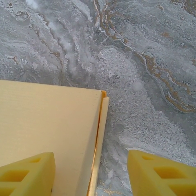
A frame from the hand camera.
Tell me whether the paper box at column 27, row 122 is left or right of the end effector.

left

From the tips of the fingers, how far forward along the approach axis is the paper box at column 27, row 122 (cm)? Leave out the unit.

4.0

